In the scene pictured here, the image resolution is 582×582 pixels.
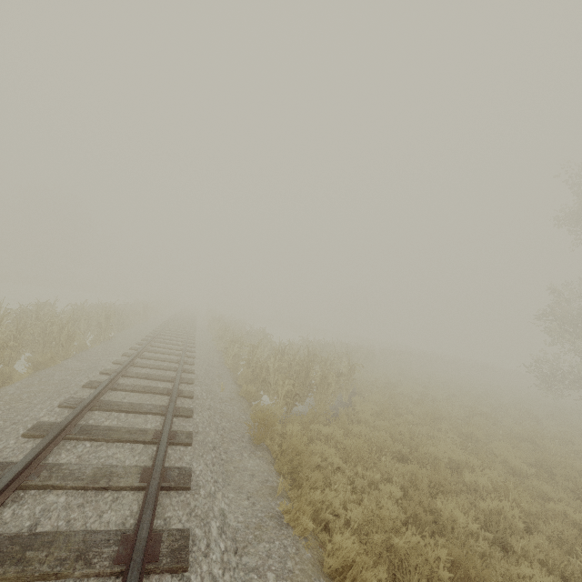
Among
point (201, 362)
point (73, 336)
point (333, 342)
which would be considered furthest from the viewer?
point (333, 342)

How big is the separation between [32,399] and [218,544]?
209 inches

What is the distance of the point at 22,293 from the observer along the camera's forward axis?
110 ft

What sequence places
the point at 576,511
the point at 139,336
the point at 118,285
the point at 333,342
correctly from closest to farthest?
the point at 576,511, the point at 139,336, the point at 333,342, the point at 118,285

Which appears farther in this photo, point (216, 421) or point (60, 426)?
point (216, 421)

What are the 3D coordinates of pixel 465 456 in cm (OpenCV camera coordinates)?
(440, 419, 735)

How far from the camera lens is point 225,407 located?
7738mm

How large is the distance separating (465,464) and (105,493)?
7.89 meters

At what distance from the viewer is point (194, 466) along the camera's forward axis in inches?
180

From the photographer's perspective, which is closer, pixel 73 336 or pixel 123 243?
pixel 73 336

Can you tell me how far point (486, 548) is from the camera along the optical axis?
4.66 metres

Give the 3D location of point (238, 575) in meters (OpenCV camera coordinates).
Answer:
(-0.54, 2.96, 3.03)

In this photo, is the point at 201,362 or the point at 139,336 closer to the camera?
the point at 201,362

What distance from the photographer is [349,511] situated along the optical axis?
464cm

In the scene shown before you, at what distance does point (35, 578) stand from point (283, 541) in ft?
8.11

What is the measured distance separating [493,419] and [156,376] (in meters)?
13.6

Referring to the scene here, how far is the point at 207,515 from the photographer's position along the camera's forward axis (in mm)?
3627

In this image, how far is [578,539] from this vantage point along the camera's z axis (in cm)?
507

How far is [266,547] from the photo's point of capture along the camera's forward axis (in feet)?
11.4

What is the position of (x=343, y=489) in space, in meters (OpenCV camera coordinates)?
(0.98, 3.73, 5.46)

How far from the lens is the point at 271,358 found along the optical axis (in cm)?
1134

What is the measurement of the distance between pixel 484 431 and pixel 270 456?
952 cm
